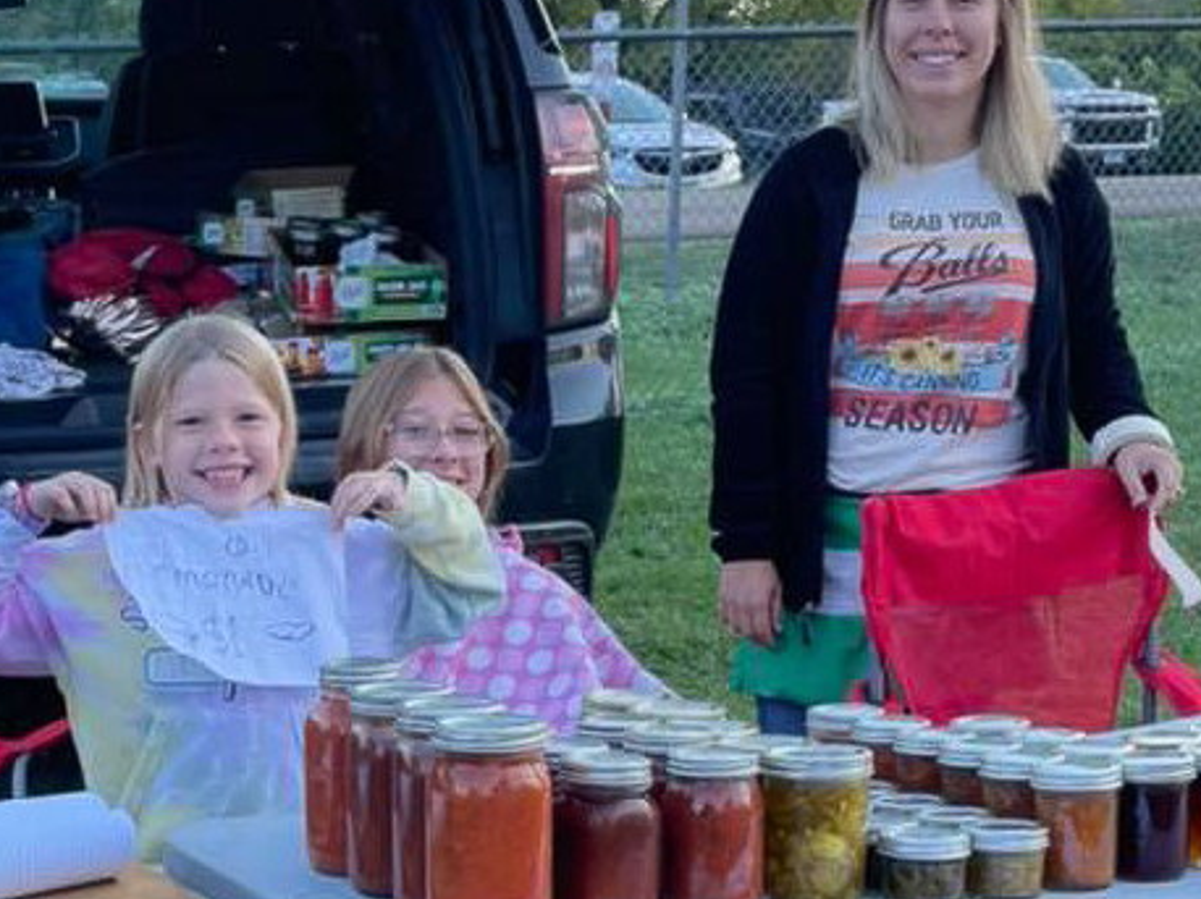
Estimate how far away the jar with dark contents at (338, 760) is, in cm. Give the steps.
Edges: (358, 662), (318, 875)
Physical size ≈ 19.2 cm
Apparent size = √((358 − 318)² + (875 − 662)²) = 217 px
Focal length ≈ 2610 px
Distance from the camera = focal length × physical size ÷ apparent size = 2610 × 19.2 ÷ 217 = 230.9 cm
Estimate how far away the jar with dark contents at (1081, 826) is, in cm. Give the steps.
Edges: (1079, 742), (1079, 893)
Physical size ≈ 12.9 cm
Apparent size = 893 − 742 = 151 px
Distance from the camera = focal length × physical size ÷ apparent size = 2610 × 12.9 ÷ 151 = 223.0 cm
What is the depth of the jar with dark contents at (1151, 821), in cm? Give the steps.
Edges: (1159, 742), (1153, 884)
Physical size ≈ 12.3 cm
Apparent size = √((1159 − 1153)² + (884 − 742)²) = 142 px
Distance from the camera = focal length × physical size ÷ apparent size = 2610 × 12.3 ÷ 142 = 226.1 cm
